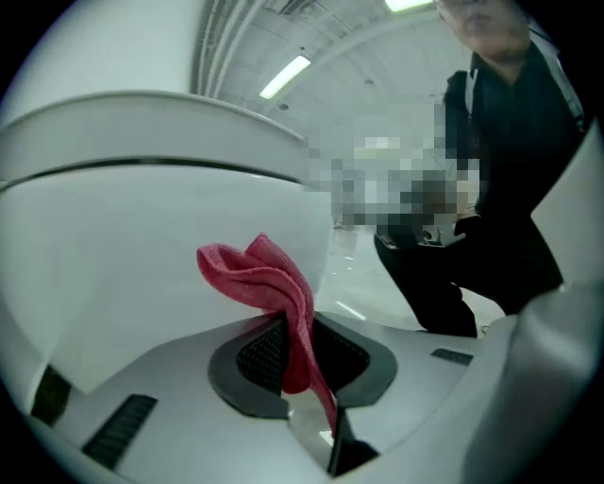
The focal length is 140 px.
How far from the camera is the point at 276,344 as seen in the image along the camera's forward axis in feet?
0.258

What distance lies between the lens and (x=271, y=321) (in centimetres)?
8.3
